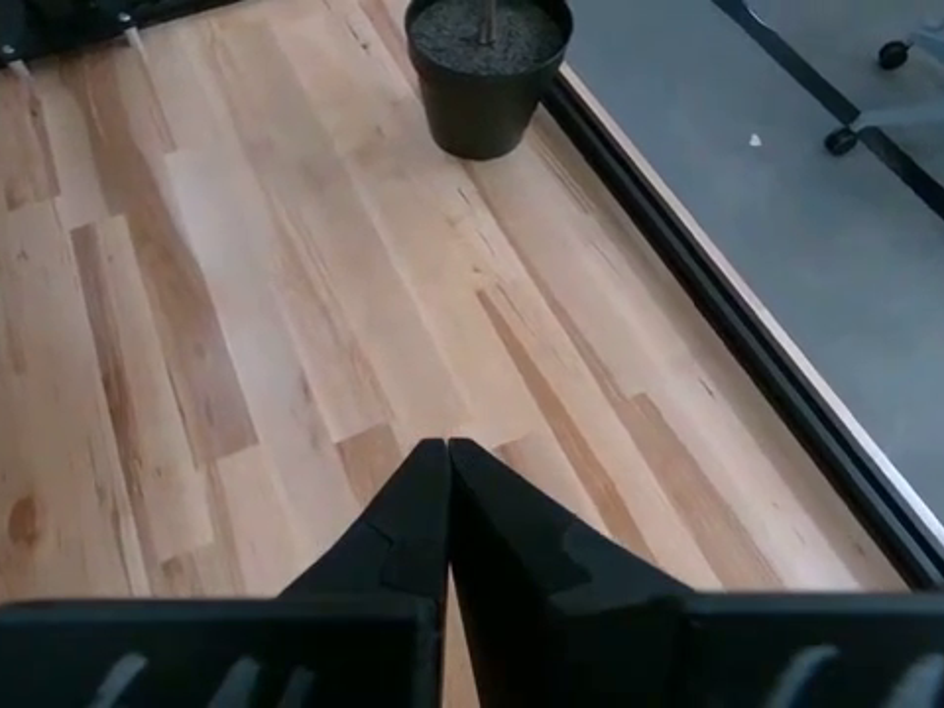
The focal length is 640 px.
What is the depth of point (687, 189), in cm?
170.4
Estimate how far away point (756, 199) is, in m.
1.685
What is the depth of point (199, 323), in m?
0.472
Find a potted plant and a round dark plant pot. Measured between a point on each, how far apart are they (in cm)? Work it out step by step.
Potted plant: at (486, 46), depth: about 47.6 cm
Round dark plant pot: at (478, 101), depth: about 47.3 cm
Offset across the image: about 4.3 cm
Depth offset = 47.6 - 47.3 = 0.3 cm
Straight-line distance = sqrt(offset across the image^2 + depth offset^2) = sqrt(4.3^2 + 0.3^2) = 4.3 cm
